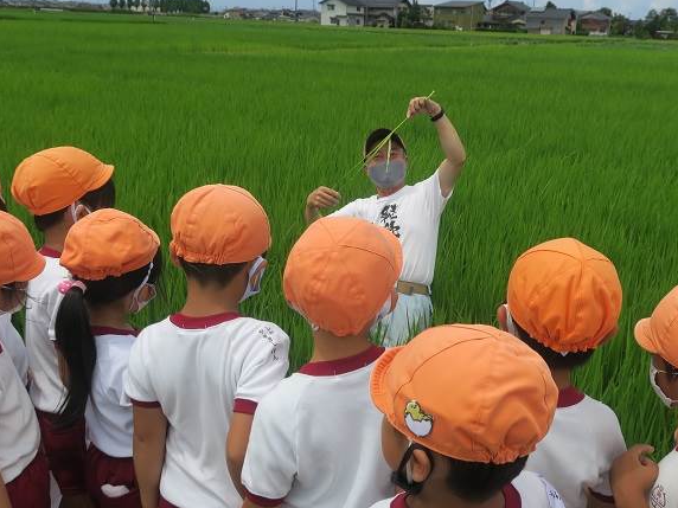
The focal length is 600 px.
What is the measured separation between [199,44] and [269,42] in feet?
12.8

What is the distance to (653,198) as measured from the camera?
3.58 metres

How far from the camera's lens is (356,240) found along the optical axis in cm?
111

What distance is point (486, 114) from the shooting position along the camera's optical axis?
6.49 m

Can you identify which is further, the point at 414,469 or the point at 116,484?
the point at 116,484

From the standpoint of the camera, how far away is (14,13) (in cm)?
3472

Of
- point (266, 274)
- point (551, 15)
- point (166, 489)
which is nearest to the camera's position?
point (166, 489)

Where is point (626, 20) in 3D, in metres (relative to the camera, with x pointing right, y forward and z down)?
(29.29, 59.69, -23.79)

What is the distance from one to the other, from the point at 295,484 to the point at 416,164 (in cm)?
344

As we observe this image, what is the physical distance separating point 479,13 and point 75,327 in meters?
72.7

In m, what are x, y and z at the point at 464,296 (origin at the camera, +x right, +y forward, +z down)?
(0.53, 2.50, 0.18)

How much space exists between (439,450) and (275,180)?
3.20 meters

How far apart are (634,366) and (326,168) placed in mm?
2694

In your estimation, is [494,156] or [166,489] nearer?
[166,489]

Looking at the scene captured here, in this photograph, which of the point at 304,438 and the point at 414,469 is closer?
the point at 414,469

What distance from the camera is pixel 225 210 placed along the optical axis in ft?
4.39

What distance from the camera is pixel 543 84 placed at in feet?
31.3

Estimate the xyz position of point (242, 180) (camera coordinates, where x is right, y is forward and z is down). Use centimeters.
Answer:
(-61, 386, -47)

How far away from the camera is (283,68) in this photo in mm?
11198

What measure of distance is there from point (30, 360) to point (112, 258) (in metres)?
0.55

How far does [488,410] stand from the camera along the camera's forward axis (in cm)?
74

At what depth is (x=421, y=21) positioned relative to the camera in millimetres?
57528

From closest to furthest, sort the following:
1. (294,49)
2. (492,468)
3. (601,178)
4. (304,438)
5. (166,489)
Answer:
(492,468) → (304,438) → (166,489) → (601,178) → (294,49)
